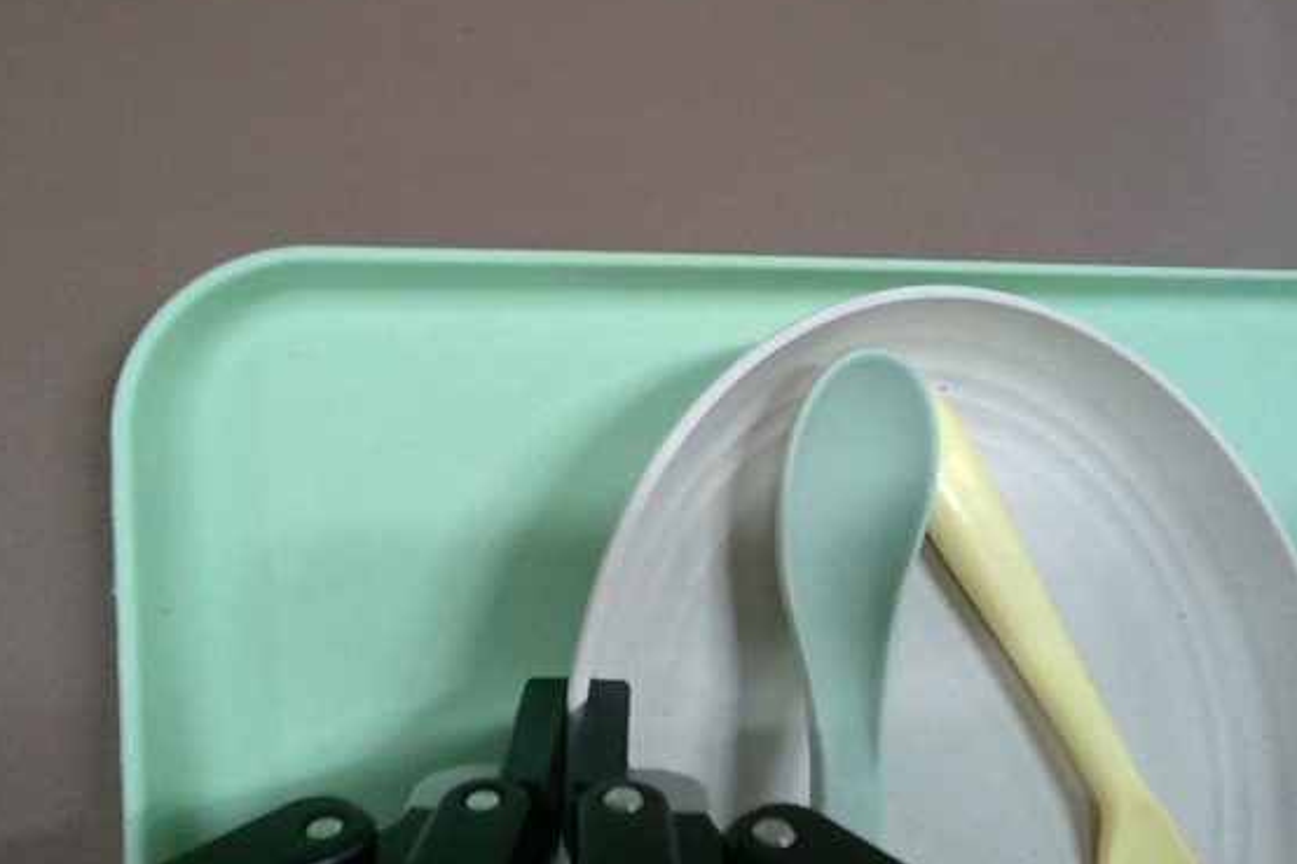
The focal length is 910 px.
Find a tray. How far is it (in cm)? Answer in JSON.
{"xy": [382, 450], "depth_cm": 17.6}
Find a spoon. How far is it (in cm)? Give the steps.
Location: (862, 450)
Opposite edges: (812, 749), (880, 352)
Size in the image = sqrt((880 - 812)**2 + (749 - 352)**2) = 403 px
Real size ~ 7.7 cm
Distance from the camera = focal length * real size / size in the image = 910 * 7.7 / 403 = 17.4 cm
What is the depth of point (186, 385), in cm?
16.5
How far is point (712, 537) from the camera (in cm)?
17.5
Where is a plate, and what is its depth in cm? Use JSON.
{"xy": [1164, 556], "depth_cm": 20.7}
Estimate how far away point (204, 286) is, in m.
0.164
